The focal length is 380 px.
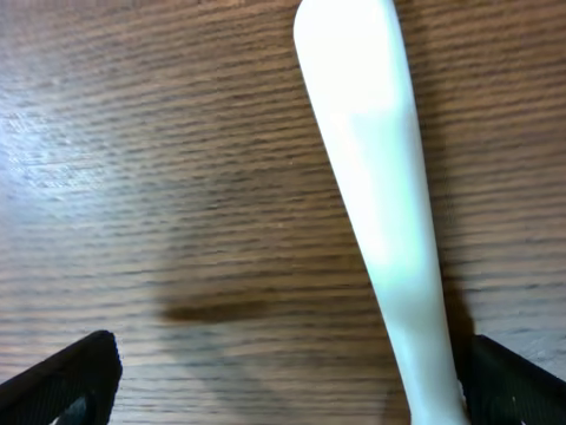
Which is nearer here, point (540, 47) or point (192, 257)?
point (540, 47)

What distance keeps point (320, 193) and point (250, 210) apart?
0.060 feet

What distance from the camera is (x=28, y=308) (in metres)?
0.11

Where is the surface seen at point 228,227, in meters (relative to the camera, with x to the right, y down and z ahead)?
(-0.014, 0.004, 0.100)

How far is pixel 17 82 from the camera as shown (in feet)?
0.33

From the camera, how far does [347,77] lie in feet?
0.26

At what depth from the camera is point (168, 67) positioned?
0.312 feet

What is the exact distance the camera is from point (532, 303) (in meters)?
0.09

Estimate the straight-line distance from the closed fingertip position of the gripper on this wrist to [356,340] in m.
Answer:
0.02

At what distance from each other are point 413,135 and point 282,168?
0.104 ft

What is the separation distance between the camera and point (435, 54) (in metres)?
0.09

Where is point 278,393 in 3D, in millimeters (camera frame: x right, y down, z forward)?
(-1, 51, 107)

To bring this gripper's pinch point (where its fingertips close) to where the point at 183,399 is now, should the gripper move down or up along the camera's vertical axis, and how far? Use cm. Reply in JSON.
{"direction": "down", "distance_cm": 2.0}

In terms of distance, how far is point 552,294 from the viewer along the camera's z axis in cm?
9.1

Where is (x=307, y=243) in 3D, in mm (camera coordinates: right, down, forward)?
(6, 8, 98)

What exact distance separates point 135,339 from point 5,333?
0.139ft

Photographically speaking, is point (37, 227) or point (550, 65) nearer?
point (550, 65)

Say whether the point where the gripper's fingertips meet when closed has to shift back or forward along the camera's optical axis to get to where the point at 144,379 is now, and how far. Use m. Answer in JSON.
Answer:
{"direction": "forward", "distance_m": 0.017}

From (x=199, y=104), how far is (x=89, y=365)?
2.53 inches

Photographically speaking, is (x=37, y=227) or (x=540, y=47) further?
(x=37, y=227)

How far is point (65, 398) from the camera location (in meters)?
0.07

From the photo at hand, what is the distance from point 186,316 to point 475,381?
2.93 inches

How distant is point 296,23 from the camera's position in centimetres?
8.2

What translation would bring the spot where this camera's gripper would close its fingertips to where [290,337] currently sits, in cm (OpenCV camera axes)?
(0.1, -0.1, 0.8)
